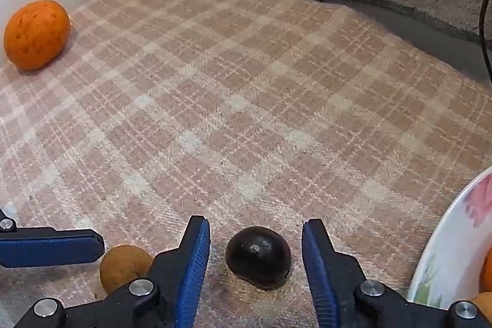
> Could you tell me the width of the dark fruit @ (258, 257)?
About 3 centimetres
> How far away from the viewer does the dark fruit @ (258, 257) sit?
About 12 centimetres
